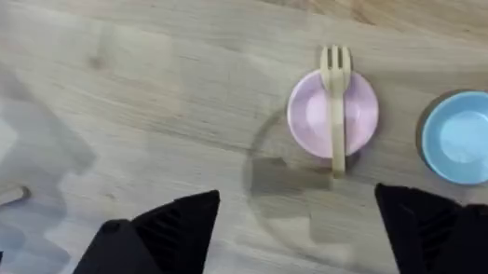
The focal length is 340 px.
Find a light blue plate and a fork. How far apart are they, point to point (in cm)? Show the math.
Light blue plate: at (469, 137), depth ≈ 29.4 cm
Fork: at (336, 105), depth ≈ 29.8 cm
Offset in the image plane ≈ 11.8 cm
Depth offset = 29.8 − 29.4 = 0.4 cm
Total distance = √(offset in the image plane² + depth offset²) = √(11.8² + 0.4²) = 11.8 cm
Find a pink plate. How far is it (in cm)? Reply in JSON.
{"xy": [312, 117], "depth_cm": 30.5}
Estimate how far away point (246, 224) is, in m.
0.334
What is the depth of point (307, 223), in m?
0.328
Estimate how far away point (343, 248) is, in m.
0.328
